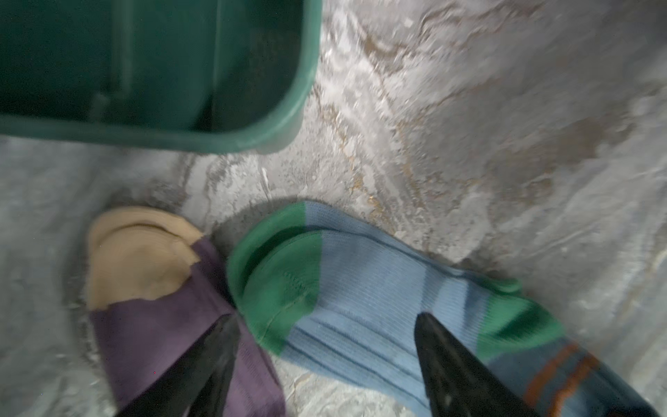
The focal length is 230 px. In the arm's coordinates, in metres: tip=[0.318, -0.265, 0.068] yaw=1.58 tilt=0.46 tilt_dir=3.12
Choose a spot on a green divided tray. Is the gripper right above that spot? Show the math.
Green divided tray: at (193, 75)
Spot straight below the gripper: (325, 283)
Offset right in the image ≈ -0.081 m
Offset up in the image ≈ 0.120 m
Image right, in the arm's axes = (cos(yaw), sin(yaw)) = (cos(1.58), sin(1.58)) = (-0.009, 1.000)
Image up, in the arm's axes = (-sin(yaw), cos(yaw)) = (-1.000, -0.009)
Move = offset right * image right + offset up * image up = -0.081 * (-0.009, 1.000) + 0.120 * (-1.000, -0.009) = (-0.119, -0.082) m
Target = tip + move = (0.318, -0.265) + (-0.119, -0.082) = (0.199, -0.347) m
Length of the move = sqrt((-0.119)^2 + (-0.082)^2) = 0.145 m
Lined up (within 0.02 m)? 0.145 >= 0.02, so no
